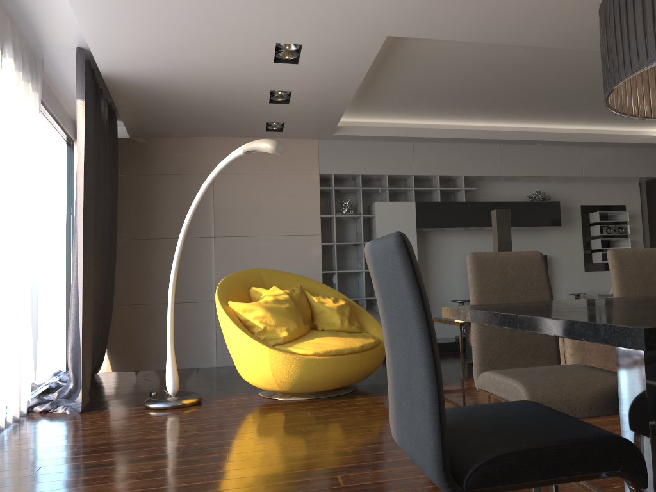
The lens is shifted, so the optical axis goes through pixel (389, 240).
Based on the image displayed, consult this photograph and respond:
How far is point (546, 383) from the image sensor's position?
1.96 m

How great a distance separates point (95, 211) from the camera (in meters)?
4.74

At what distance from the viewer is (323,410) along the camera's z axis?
378 centimetres

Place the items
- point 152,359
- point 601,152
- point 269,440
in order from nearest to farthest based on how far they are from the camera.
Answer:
1. point 269,440
2. point 152,359
3. point 601,152

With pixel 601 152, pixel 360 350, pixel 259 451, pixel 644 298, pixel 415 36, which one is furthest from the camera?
pixel 601 152

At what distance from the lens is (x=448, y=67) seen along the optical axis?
4920 mm

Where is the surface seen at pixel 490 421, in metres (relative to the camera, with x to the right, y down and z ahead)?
(0.25, 0.46, 1.43)

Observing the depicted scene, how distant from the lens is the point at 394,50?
14.8ft

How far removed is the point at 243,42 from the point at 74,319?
8.16ft

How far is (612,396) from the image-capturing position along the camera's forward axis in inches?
77.2

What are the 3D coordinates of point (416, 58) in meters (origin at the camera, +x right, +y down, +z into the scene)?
(0.22, -1.51, 4.69)

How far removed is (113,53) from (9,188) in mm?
1137

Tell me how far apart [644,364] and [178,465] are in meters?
2.24

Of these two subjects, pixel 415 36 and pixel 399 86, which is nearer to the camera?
pixel 415 36

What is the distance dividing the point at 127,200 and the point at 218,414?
3.25 meters

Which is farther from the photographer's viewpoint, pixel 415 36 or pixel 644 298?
pixel 415 36

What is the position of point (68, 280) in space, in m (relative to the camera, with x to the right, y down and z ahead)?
(-3.36, 0.42, 5.89)

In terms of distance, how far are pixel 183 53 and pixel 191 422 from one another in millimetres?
2509

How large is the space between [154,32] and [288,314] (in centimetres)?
215

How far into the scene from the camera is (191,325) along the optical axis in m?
6.02

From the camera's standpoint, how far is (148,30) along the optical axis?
3587mm

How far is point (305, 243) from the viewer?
6.34m

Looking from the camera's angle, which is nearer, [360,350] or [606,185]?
[360,350]
